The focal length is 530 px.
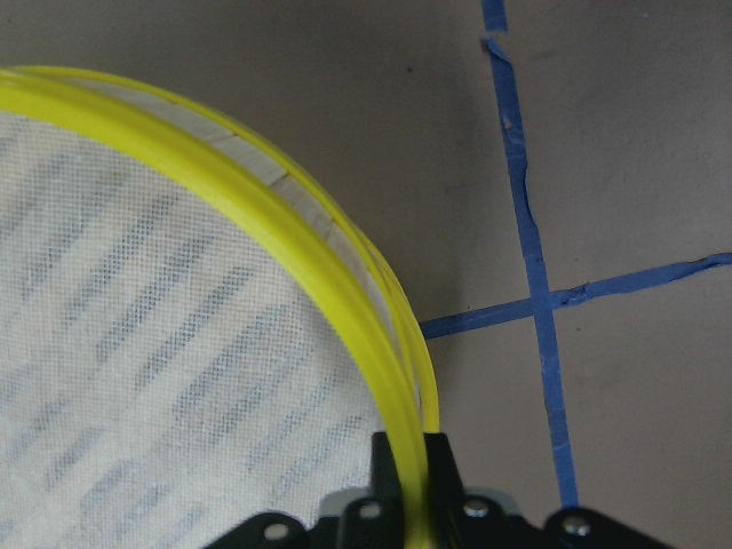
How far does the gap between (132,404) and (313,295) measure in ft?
0.284

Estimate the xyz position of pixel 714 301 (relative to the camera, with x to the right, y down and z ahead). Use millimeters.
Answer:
(182, 14, 280)

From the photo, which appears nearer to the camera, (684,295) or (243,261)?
(243,261)

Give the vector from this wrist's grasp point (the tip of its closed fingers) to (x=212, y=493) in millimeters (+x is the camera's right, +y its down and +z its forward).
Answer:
(-62, 13, 12)

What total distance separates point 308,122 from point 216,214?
4.73 inches

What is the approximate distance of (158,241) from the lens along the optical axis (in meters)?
0.148

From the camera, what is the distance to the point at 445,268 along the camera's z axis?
0.269m

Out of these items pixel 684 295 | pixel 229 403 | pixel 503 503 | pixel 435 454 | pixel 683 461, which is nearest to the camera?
pixel 503 503

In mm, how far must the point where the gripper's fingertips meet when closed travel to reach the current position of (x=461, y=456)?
145

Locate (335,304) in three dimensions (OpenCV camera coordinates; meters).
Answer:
(-0.007, 0.007, 0.115)

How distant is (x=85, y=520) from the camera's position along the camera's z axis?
175 mm

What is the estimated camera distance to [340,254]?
121 millimetres

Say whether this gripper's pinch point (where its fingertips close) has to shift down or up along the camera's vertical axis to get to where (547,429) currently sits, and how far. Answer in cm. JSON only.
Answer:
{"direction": "down", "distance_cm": 2.7}

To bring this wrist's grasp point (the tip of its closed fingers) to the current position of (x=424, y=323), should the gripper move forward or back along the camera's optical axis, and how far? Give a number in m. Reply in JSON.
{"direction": "forward", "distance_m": 0.114}

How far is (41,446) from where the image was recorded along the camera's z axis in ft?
0.552

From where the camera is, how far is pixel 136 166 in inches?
5.53

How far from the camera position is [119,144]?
10.8 cm

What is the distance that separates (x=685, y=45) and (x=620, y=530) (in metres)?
0.238

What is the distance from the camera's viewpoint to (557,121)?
25.5cm

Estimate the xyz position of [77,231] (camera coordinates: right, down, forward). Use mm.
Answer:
(-80, -12, 146)

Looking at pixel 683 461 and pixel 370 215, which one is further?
pixel 683 461

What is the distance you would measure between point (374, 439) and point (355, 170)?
0.469 ft

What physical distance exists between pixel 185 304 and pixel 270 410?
4.1cm

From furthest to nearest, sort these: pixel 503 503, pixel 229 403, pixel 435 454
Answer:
pixel 229 403, pixel 435 454, pixel 503 503

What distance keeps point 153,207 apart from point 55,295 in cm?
4.0

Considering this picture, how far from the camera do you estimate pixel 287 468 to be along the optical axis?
16.9 cm

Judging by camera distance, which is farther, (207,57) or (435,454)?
(207,57)
